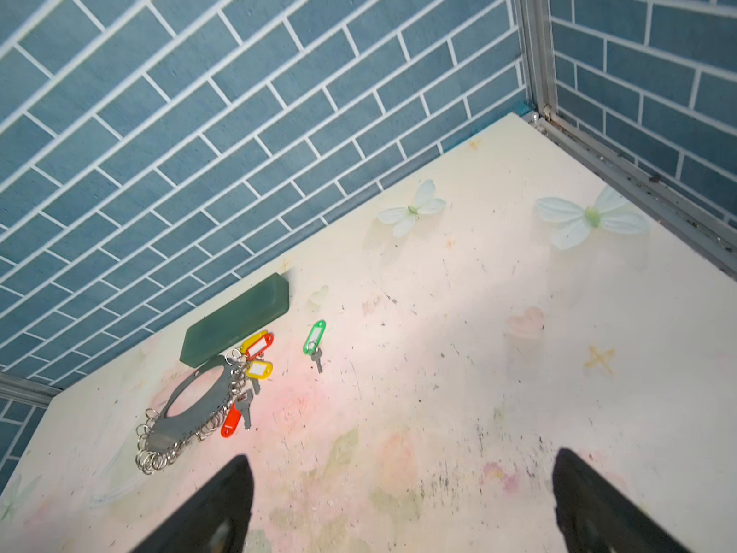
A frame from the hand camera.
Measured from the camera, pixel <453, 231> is 16.4 inches away.
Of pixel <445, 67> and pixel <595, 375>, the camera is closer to pixel <595, 375>.
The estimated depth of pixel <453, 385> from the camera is 11.7 inches.
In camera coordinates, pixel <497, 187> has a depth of 16.5 inches.
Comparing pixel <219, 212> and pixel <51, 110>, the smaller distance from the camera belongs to pixel <51, 110>.
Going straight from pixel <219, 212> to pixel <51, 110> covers 8.4 inches.
